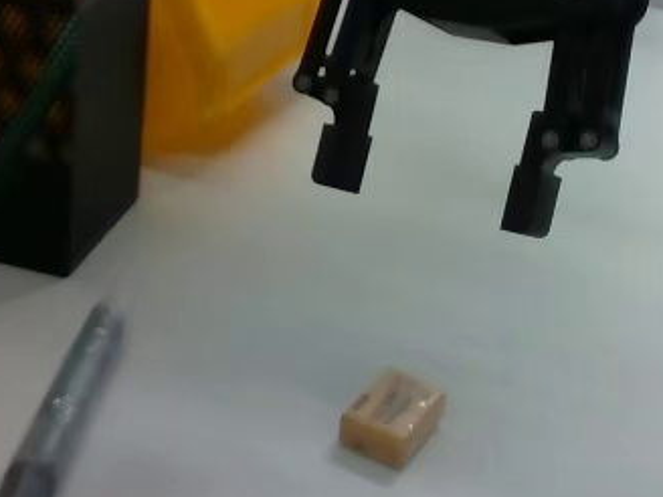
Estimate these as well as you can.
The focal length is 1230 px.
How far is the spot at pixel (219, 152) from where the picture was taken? 559 mm
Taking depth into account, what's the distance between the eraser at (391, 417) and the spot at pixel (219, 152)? 216 mm
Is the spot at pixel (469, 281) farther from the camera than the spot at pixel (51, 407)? yes
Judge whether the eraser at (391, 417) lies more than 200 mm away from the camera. yes
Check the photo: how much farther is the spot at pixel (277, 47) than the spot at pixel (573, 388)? 143 mm
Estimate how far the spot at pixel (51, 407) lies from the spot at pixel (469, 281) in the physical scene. 186 mm
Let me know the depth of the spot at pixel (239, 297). 451 mm
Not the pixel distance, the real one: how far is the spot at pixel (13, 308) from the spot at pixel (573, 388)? 194 mm
